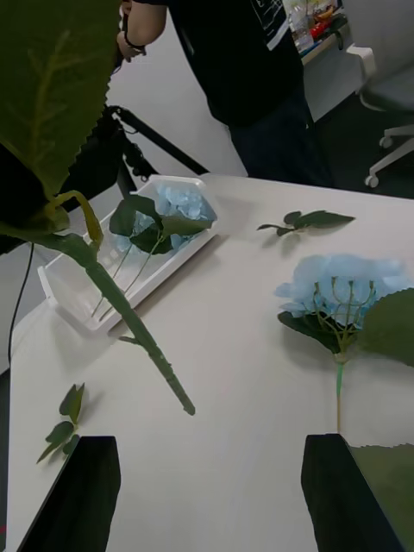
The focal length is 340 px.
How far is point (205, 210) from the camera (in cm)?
66.6
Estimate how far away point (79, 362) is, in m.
0.639
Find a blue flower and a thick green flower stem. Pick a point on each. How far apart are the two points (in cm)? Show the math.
Blue flower: pixel (345, 290), depth ≈ 36.1 cm
Thick green flower stem: pixel (137, 326), depth ≈ 14.3 cm
Gap in the image plane ≈ 18.0 cm
Depth gap = 36.1 - 14.3 = 21.8 cm
Straight-line distance = √(gap in the image plane² + depth gap²) = √(18.0² + 21.8²) = 28.3 cm
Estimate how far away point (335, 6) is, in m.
1.859
